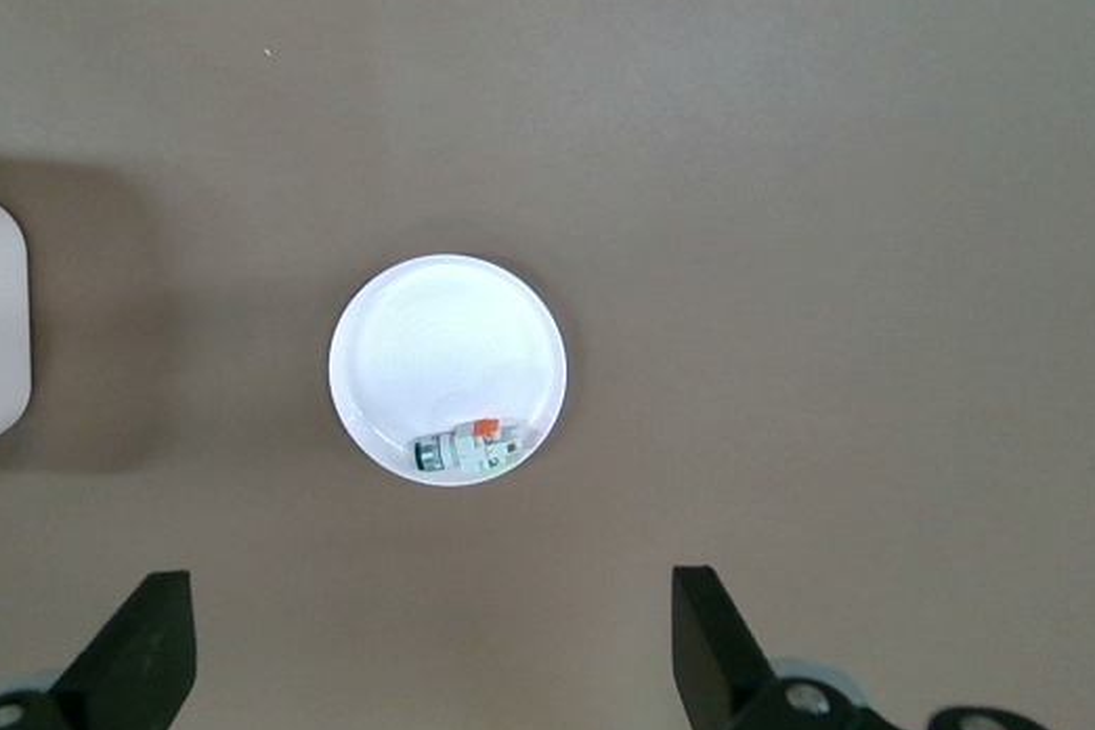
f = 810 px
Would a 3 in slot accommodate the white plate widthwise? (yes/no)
No
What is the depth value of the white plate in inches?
The white plate sits 25.1 in from the camera.
